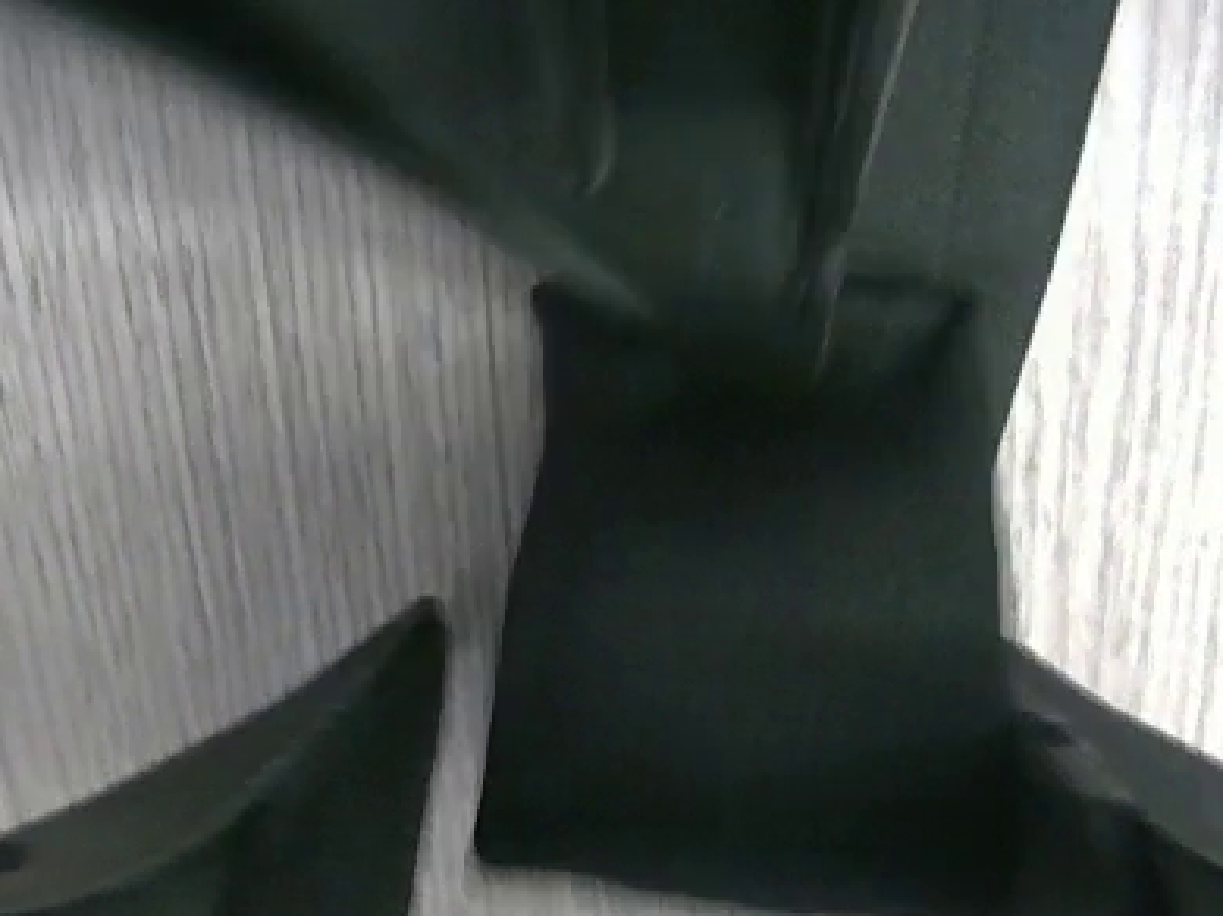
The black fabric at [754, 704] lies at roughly twelve centimetres from the camera.
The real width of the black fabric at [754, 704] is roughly five centimetres.
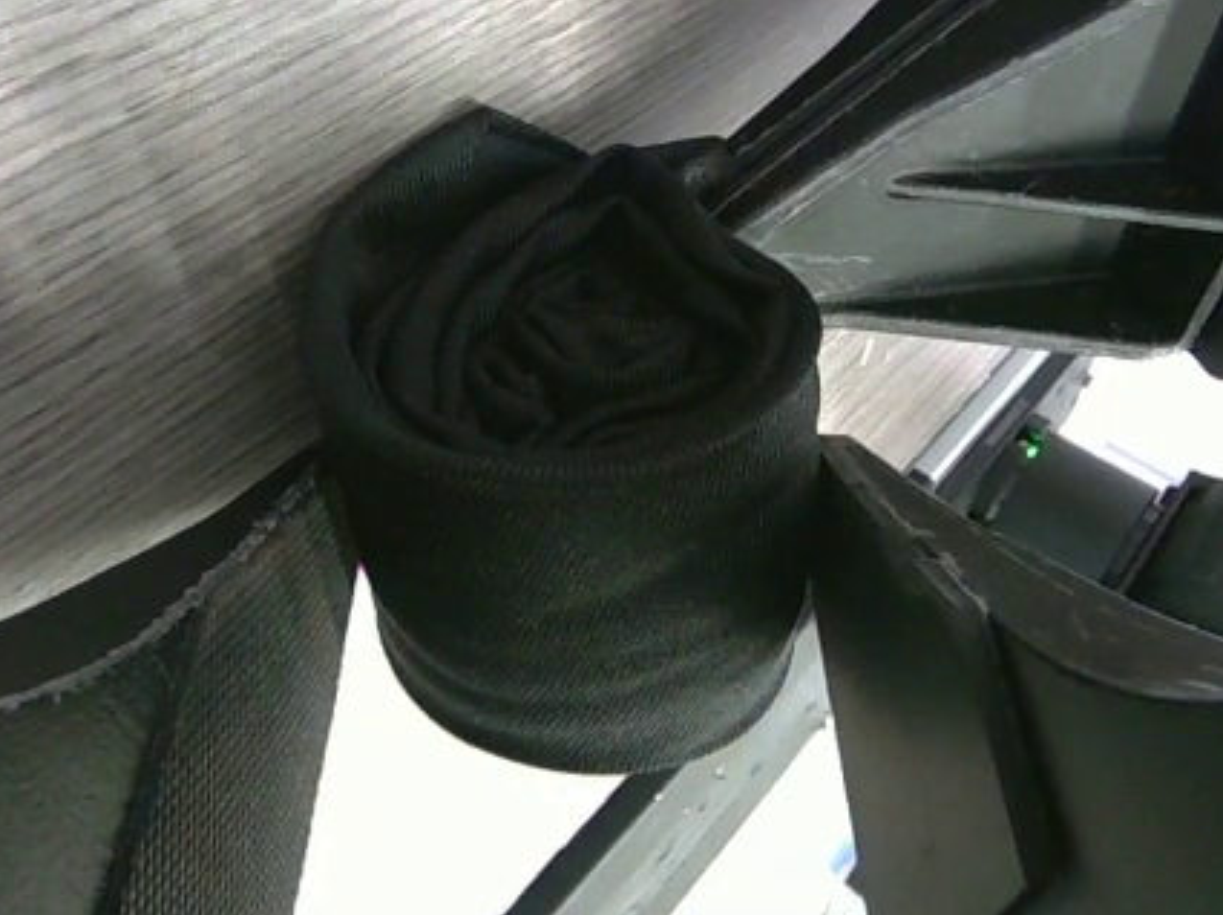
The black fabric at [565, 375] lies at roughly thirteen centimetres from the camera.
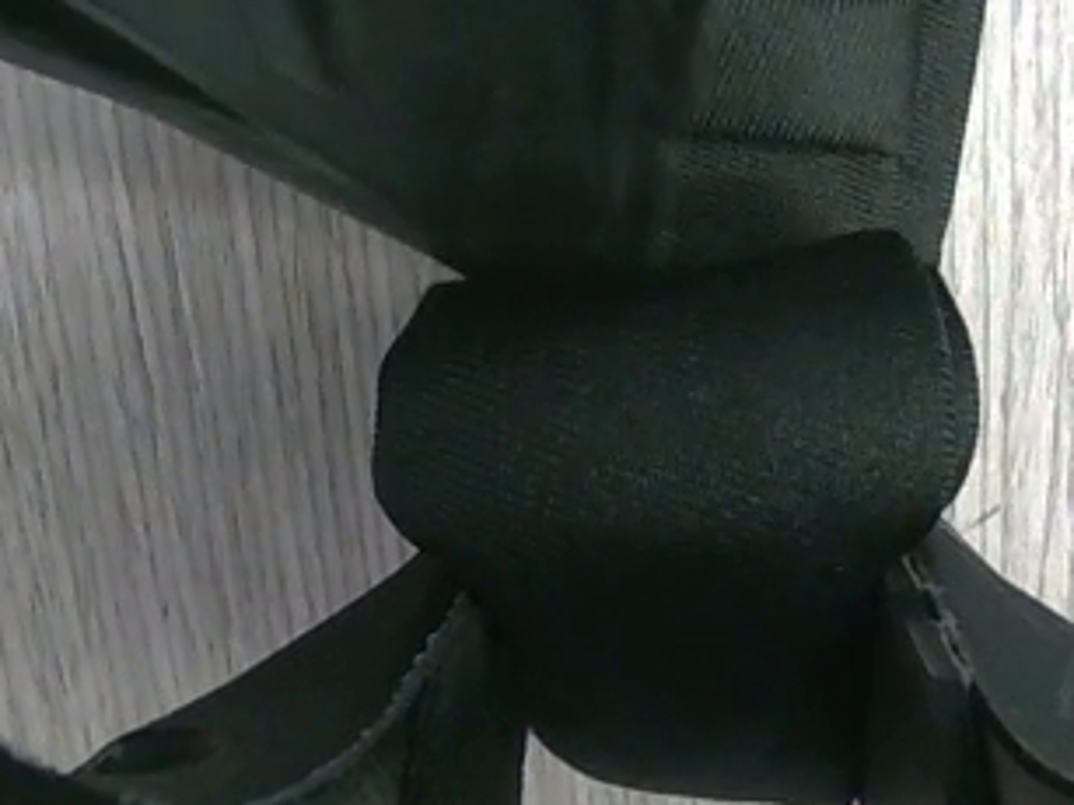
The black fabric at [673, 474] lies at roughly eleven centimetres from the camera.
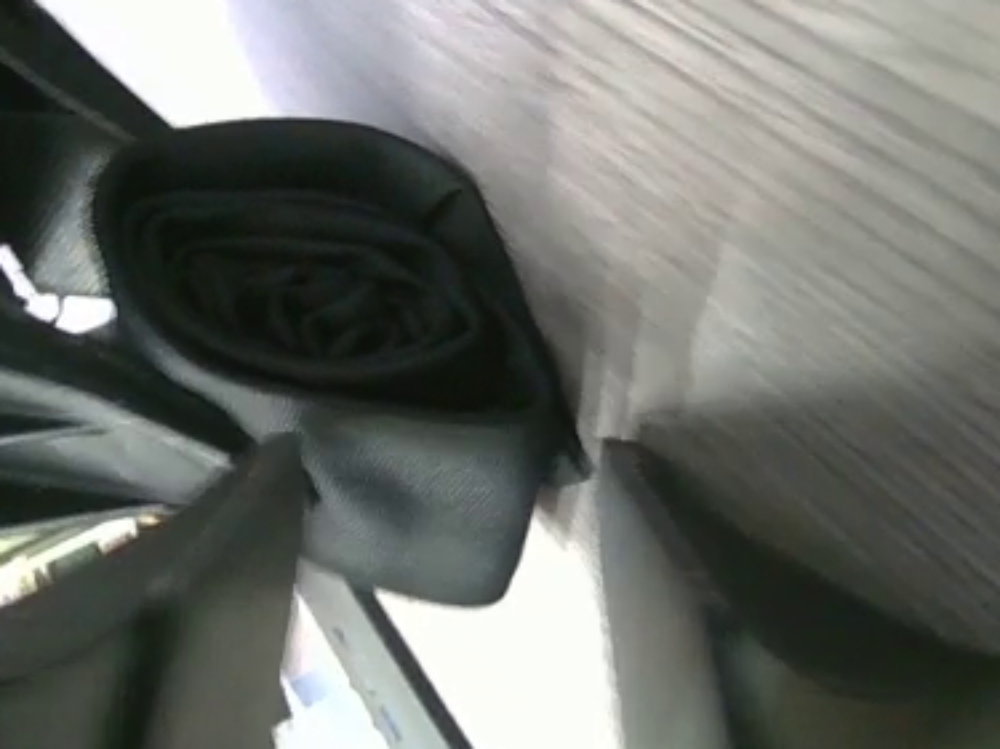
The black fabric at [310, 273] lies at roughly seventeen centimetres from the camera.
